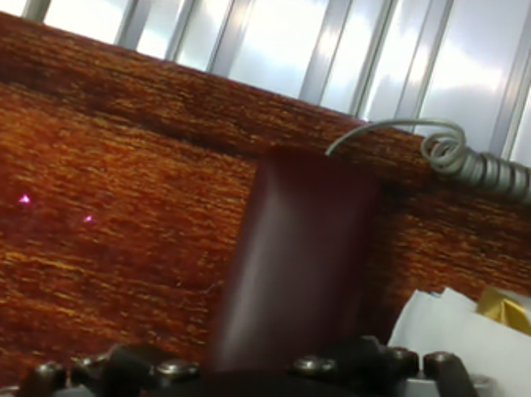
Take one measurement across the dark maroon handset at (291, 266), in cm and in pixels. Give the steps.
Real size ~ 4.7 cm
Opposite edges: (233, 256), (362, 280)
Apparent size = sqrt((362 - 233)**2 + (280 - 256)**2) = 131 px
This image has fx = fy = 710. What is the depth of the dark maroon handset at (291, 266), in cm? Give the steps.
Distance from the camera = focal length * real size / apparent size = 710 * 4.7 / 131 = 25.5 cm
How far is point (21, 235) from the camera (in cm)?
27.8
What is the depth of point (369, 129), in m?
0.286
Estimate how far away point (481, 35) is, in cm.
29.3
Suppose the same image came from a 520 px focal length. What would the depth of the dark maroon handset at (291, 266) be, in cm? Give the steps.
Distance from the camera = focal length * real size / apparent size = 520 * 4.7 / 131 = 18.7 cm
